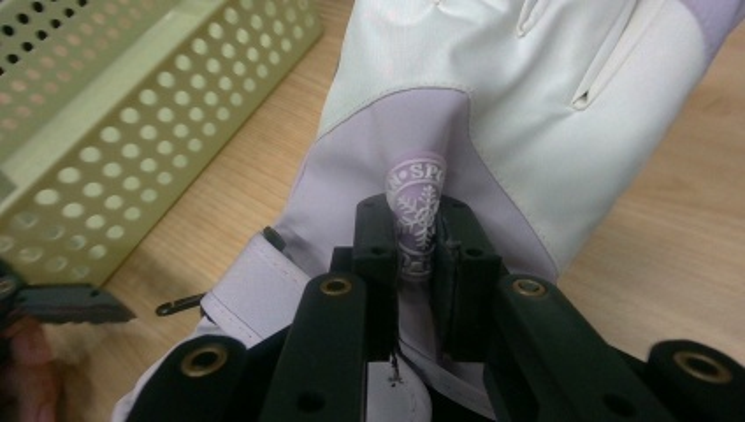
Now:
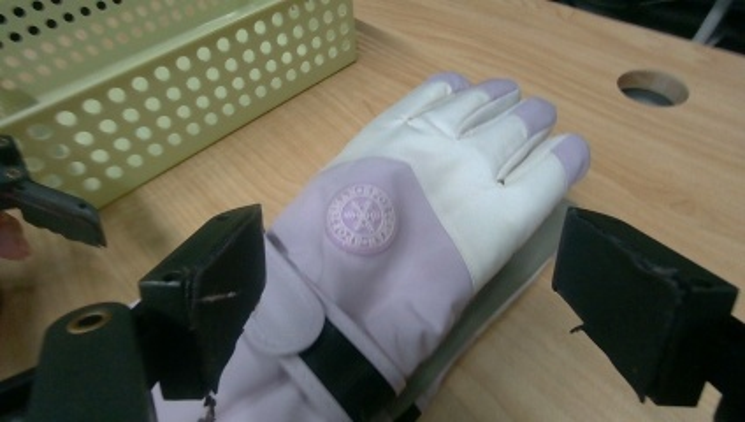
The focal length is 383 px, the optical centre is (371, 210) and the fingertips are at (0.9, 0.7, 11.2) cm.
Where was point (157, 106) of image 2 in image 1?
[136, 151]
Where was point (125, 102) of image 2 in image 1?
[102, 159]
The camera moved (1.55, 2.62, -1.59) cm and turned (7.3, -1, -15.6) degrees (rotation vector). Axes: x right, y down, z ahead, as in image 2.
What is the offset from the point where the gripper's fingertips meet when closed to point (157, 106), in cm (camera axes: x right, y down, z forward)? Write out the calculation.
Same point in image 1: (136, 151)
Lens distortion: small
Without the rotation = (136, 151) rotated by (-7.3, 1, 15.6) degrees = (167, 142)
Disparity in y = 142 - 106 = 36 px
Pixels from centre = 142 - 210 = -68 px
Depth = (focal length · move down - pixels from centre · move ahead) / disparity = (383 · 2.62 - (-68) · (-1.59)) / 36 = (1003.46 - 108.12) / 36 = 895.34 / 36 = 24.9 cm
Right of the camera ≈ -14.1 cm
Down from the camera ≈ -6.8 cm
Offset = (right, down, depth) - fingertips = (-14.1, -6.8, 24.9) - (0.9, 0.7, 11.2) = (-15.0, -7.5, 13.7) cm
Between the fingers? no
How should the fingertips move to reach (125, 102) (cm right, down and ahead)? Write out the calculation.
Same point in image 1: (102, 159)
Lens distortion: small
Without the rotation = (102, 159) rotated by (-7.3, 1, 15.6) degrees = (133, 141)
Disparity in y = 141 - 102 = 39 px
Pixels from centre = 141 - 210 = -69 px
Depth = (focal length · move down - pixels from centre · move ahead) / disparity = (383 · 2.62 - (-69) · (-1.59)) / 39 = (1003.46 - 109.71) / 39 = 893.75 / 39 = 22.9 cm
Right of the camera ≈ -14.9 cm
Down from the camera ≈ -6.5 cm
Offset = (right, down, depth) - fingertips = (-14.9, -6.5, 22.9) - (0.9, 0.7, 11.2) = (-15.8, -7.2, 11.7) cm
Between the fingers? no
